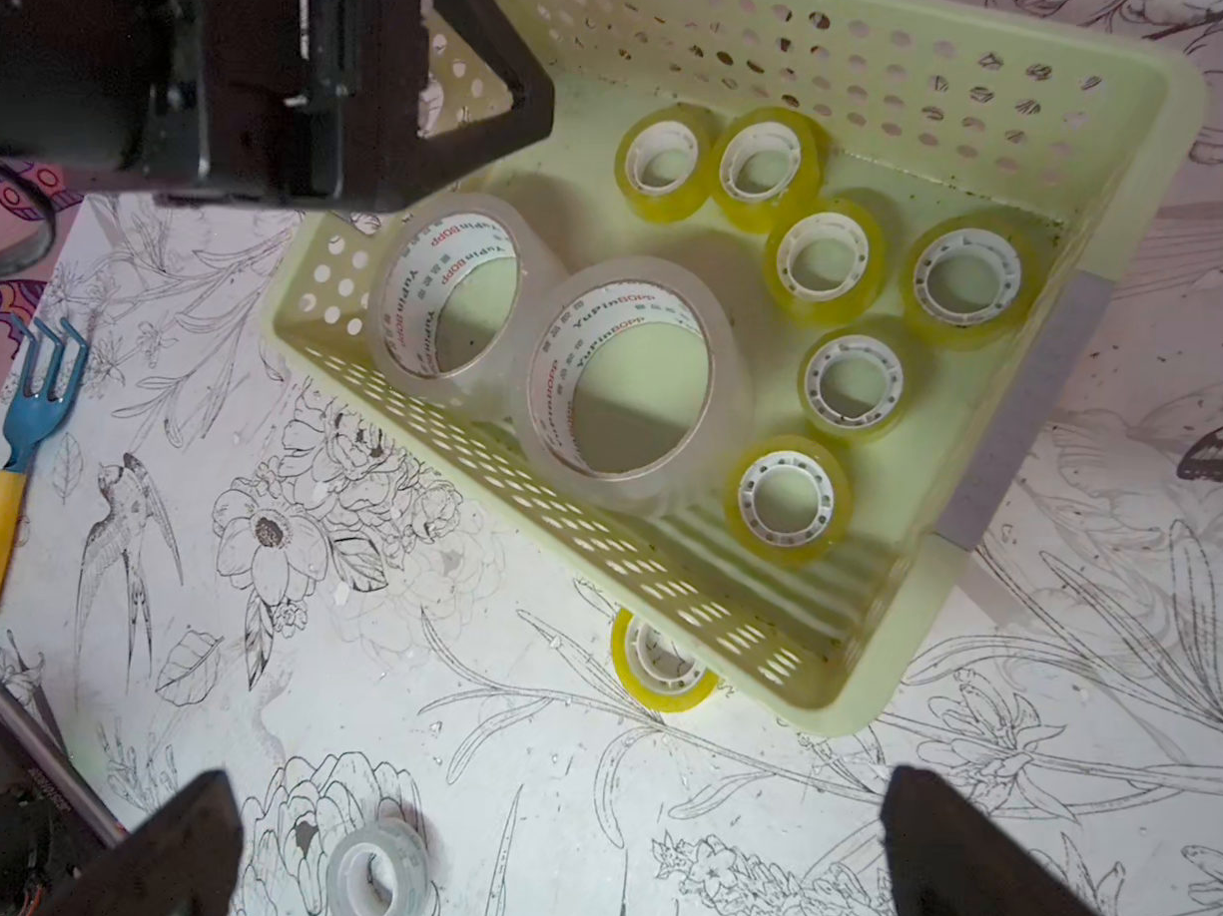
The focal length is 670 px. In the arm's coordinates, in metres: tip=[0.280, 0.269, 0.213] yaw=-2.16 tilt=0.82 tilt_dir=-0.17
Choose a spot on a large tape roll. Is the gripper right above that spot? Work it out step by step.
Large tape roll: pixel (464, 230)
Going straight down, the gripper lands at: (765, 695)
Error right in the image ≈ -0.131 m
Error up in the image ≈ 0.206 m
Image right, in the arm's axes = (cos(yaw), sin(yaw)) = (cos(-2.16), sin(-2.16)) = (-0.556, -0.831)
Image up, in the arm's axes = (-sin(yaw), cos(yaw)) = (0.831, -0.556)
Move = error right * image right + error up * image up = -0.131 * (-0.556, -0.831) + 0.206 * (0.831, -0.556) = (0.244, -0.006) m
New position = tip + move = (0.280, 0.269) + (0.244, -0.006) = (0.524, 0.263) m
Length of the move = sqrt(0.244^2 + (-0.006)^2) = 0.244 m
Lined up (within 0.02 m)? 0.244 >= 0.02, so no
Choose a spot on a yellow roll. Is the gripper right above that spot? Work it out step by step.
Yellow roll: pixel (671, 135)
Going straight down, the gripper lands at: (765, 695)
Error right in the image ≈ -0.026 m
Error up in the image ≈ 0.242 m
Image right, in the arm's axes = (cos(yaw), sin(yaw)) = (cos(-2.16), sin(-2.16)) = (-0.556, -0.831)
Image up, in the arm's axes = (-sin(yaw), cos(yaw)) = (0.831, -0.556)
Move = error right * image right + error up * image up = -0.026 * (-0.556, -0.831) + 0.242 * (0.831, -0.556) = (0.216, -0.113) m
New position = tip + move = (0.280, 0.269) + (0.216, -0.113) = (0.496, 0.156) m
Length of the move = sqrt(0.216^2 + (-0.113)^2) = 0.244 m
Lined up (within 0.02 m)? 0.244 >= 0.02, so no
